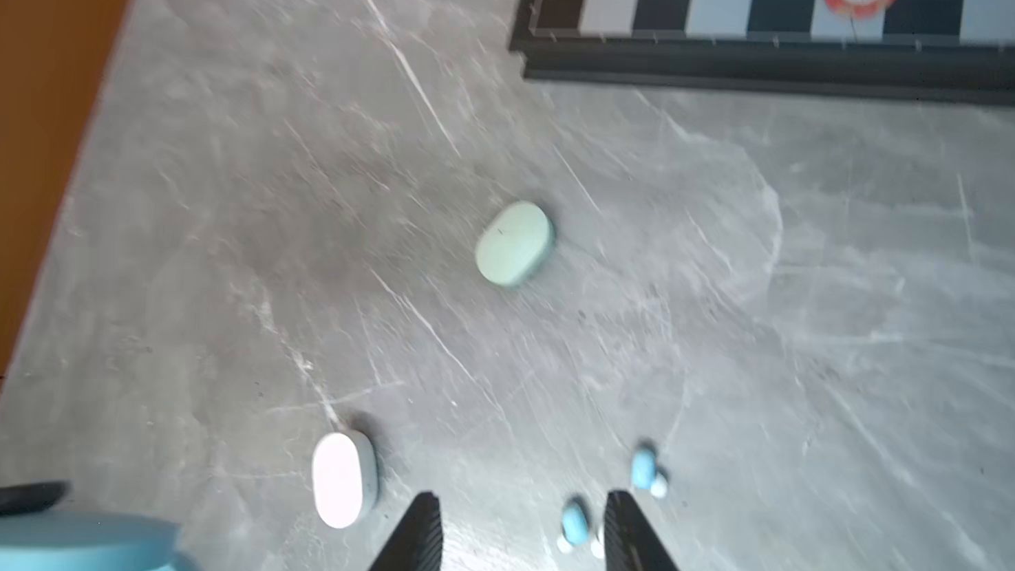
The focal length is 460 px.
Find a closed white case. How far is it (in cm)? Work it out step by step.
Pixel: (342, 479)
Opposite edges: (311, 483), (378, 475)
Size in the image = √((378 - 311)² + (483 - 475)²) = 67 px
Actual size ≈ 4.8 cm
Depth = focal length × actual size / size in the image = 460 × 4.8 / 67 = 33.0 cm
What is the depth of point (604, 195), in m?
0.334
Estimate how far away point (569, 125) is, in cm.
35.3
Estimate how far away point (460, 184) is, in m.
0.373
